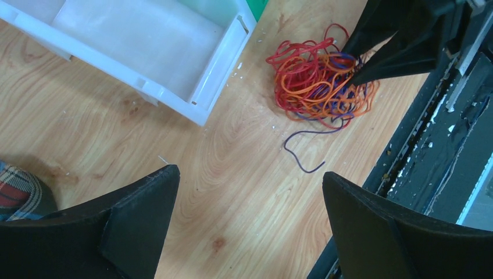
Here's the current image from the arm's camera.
Suppose the image is mirrored across its horizontal midline. Is the white bin at x=167, y=43 then left or right of centre? Left.
Is the white bin at x=167, y=43 closer to the image's right edge than to its left edge? No.
